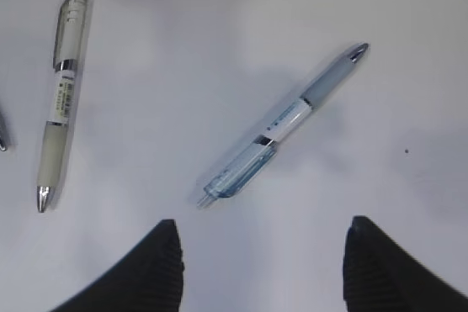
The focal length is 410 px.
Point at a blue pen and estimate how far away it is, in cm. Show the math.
Pixel: (280, 125)
Endpoints: (203, 207), (368, 46)
Apparent size = sqrt((368 - 203)^2 + (207 - 46)^2) = 231 px
Real size ≈ 14.4 cm
Distance = focal length * real size / apparent size = 410 * 14.4 / 231 = 25.6 cm
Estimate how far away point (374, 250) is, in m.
0.10
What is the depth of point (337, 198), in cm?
25.8
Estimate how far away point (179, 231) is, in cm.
25.6
